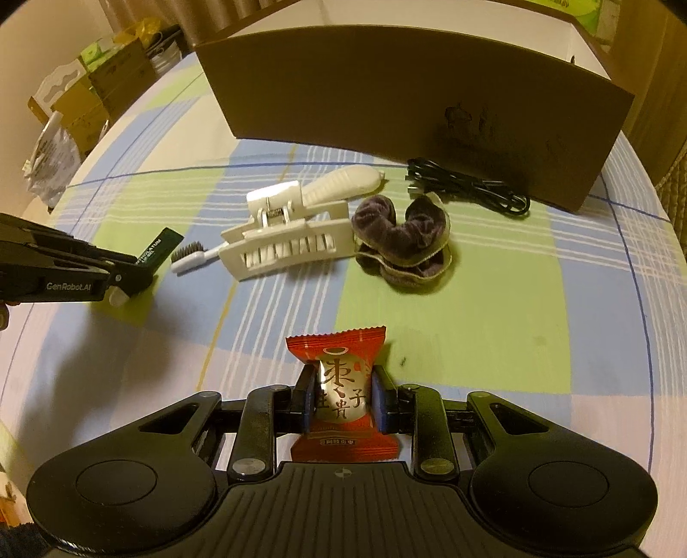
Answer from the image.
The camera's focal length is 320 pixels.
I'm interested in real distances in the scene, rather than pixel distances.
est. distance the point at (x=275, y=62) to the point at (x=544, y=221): 24 cm.
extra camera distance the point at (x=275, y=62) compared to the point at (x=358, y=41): 4 cm.
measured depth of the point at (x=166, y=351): 20 cm.
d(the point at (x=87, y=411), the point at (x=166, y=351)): 10 cm.
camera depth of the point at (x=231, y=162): 28 cm.
